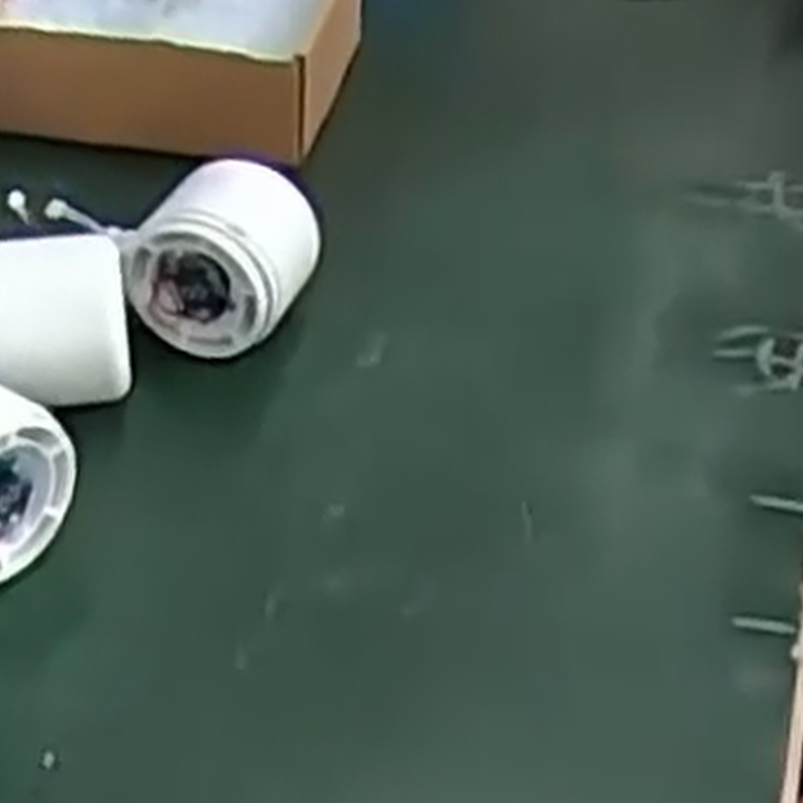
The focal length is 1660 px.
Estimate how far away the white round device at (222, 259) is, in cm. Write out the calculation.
Edges: (295, 183), (150, 330)
Actual span ≈ 7.6 cm
Apparent span = √((295 − 150)² + (330 − 183)²) = 206 px
Depth = focal length × actual span / apparent span = 1660 × 7.6 / 206 = 61.2 cm
